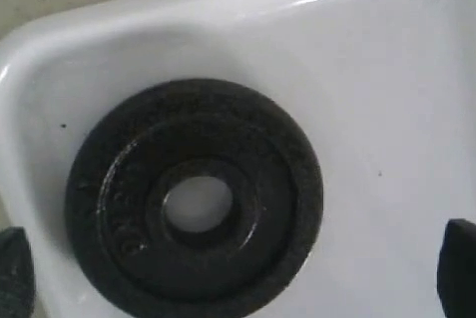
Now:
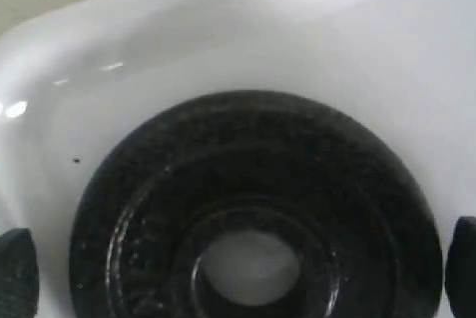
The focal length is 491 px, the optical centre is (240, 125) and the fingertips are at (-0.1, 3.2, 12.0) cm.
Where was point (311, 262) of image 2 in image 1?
[244, 197]
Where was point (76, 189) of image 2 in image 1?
[63, 147]
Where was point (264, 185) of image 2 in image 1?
[213, 142]
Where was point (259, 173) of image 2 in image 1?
[210, 134]
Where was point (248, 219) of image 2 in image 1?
[203, 167]
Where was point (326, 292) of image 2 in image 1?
[252, 217]
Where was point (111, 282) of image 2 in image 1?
[100, 212]
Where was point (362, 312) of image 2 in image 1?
[274, 230]
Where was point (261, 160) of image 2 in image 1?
[211, 125]
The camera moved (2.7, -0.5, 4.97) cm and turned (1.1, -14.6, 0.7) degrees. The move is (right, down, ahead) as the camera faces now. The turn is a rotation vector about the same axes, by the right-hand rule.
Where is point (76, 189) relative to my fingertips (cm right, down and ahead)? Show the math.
Match in image 1: (63, 147)
Lens distortion: small
Without the rotation = (63, 147) rotated by (-1.1, 14.6, -0.7) degrees = (195, 156)
Disparity in x = 195 - 76 = 119 px
Pixels from centre = 195 - 240 = -45 px
Depth = (focal length · move right - pixels from centre · move ahead) / disparity = (491 · 2.7 - (-45) · 4.97) / 119 = (1325.7 - (-223.65)) / 119 = 1549.35 / 119 = 13.0 cm
Right of the camera = (x - centre x) · depth / focal length = (76 - 240) · 13.0 / 491 = -4.3 cm
Down from the camera = (y - centre y) · depth / focal length = (189 - 125) · 13.0 / 491 = 1.7 cm
Offset = (right, down, depth) - fingertips = (-4.3, 1.7, 13.0) - (-0.1, 3.2, 12.0) = (-4.2, -1.5, 1.0) cm
Between the fingers? maybe
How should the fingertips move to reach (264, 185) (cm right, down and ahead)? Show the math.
Match in image 1: (213, 142)
Lens distortion: small
Without the rotation = (213, 142) rotated by (-1.1, 14.6, -0.7) degrees = (340, 151)
Disparity in x = 340 - 264 = 76 px
Pixels from centre = 340 - 240 = 100 px
Depth = (focal length · move right - pixels from centre · move ahead) / disparity = (491 · 2.7 - 100 · 4.97) / 76 = (1325.7 - 497) / 76 = 828.7 / 76 = 10.9 cm
Right of the camera = (x - centre x) · depth / focal length = (264 - 240) · 10.9 / 491 = 0.5 cm
Down from the camera = (y - centre y) · depth / focal length = (185 - 125) · 10.9 / 491 = 1.3 cm
Offset = (right, down, depth) - fingertips = (0.5, 1.3, 10.9) - (-0.1, 3.2, 12.0) = (0.6, -1.9, -1.1) cm
Between the fingers? no
